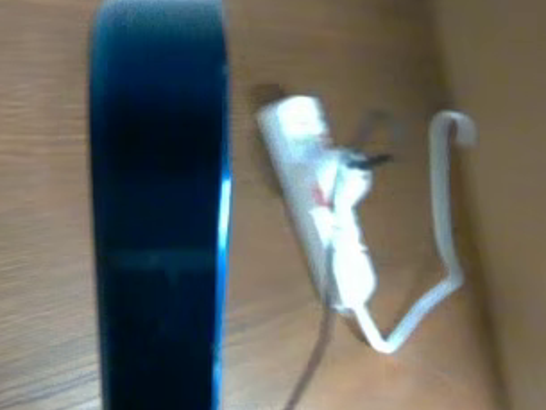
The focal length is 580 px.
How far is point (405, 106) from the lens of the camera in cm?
80.2

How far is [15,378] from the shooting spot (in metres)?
0.316

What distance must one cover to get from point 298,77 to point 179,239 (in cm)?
57.3

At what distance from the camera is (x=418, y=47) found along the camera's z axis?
869 millimetres

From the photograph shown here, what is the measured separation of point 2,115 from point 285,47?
1.088 ft

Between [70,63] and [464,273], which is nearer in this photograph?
[70,63]

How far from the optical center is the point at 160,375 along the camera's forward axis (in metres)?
0.057

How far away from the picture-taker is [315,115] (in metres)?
0.577

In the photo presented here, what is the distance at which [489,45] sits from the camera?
91.7cm

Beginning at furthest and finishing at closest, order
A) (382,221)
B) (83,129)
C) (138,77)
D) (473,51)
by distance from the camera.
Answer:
(473,51) → (382,221) → (83,129) → (138,77)

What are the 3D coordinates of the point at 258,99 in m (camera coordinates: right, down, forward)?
(-0.016, -0.097, 0.551)

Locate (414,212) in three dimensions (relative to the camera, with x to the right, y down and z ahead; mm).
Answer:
(173, 10, 779)

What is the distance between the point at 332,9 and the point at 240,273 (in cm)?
35.3

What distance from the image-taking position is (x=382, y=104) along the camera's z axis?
2.464 feet

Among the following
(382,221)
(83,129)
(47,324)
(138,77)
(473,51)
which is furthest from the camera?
(473,51)

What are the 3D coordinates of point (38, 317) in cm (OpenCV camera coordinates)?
(-14.3, 6.9, 33.4)

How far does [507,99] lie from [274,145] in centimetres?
49.7

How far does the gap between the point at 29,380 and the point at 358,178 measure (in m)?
0.343

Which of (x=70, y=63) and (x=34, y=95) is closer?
(x=34, y=95)

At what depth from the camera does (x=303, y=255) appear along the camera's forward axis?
0.570 m

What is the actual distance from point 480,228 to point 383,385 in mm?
382

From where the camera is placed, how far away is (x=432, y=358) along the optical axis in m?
0.755

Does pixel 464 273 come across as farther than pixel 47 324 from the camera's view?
Yes
